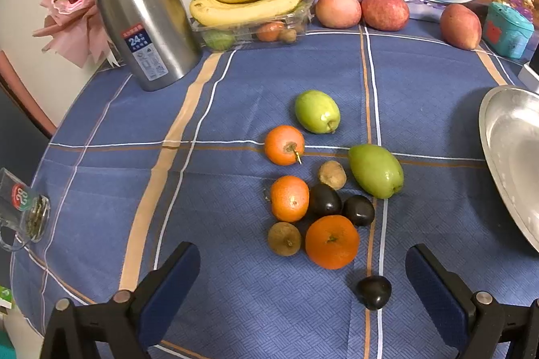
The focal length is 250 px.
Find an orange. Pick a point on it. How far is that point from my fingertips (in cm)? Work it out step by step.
Where the fingertips would meet: pixel (299, 235), depth ≈ 13.1 cm
Orange: pixel (333, 237), depth ≈ 16.3 cm
Ahead = object depth - fingertip depth = 16.3 - 13.1 = 3.2 cm
Right of the fingertips ≈ 2.3 cm
Down from the fingertips ≈ 1.1 cm
Distance = √(ahead² + right² + down²) = √(3.2² + 2.3² + 1.1²) = 4.1 cm
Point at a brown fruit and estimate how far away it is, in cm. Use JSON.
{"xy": [460, 28], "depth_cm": 27.1}
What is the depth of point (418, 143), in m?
0.23
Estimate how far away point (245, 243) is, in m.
0.20
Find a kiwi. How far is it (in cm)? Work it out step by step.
Pixel: (284, 237)
Edges: (267, 239), (301, 239)
Size in pixels = 301 - 267 = 34 px
Actual size ≈ 2.5 cm
Depth = focal length × actual size / size in pixels = 250 × 2.5 / 34 = 18.4 cm
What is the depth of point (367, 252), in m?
0.18
